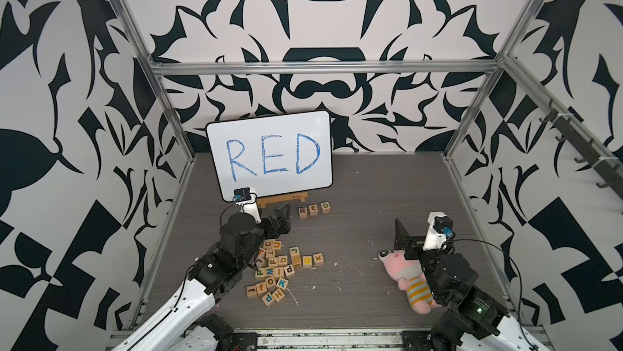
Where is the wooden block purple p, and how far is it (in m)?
(289, 271), 0.866 m
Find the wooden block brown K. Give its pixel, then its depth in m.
(318, 259), 0.891 m
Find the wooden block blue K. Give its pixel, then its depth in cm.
(282, 283), 84.2 cm
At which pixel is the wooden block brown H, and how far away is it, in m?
(278, 294), 0.819 m
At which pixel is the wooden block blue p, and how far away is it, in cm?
(268, 298), 81.8 cm
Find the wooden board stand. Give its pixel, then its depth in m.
(302, 197), 1.037 m
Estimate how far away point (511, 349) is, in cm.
50.5
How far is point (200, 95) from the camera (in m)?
1.05
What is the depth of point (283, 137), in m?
0.94
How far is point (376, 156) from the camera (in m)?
1.26
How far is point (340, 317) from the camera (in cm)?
80.9
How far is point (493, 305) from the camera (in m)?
0.55
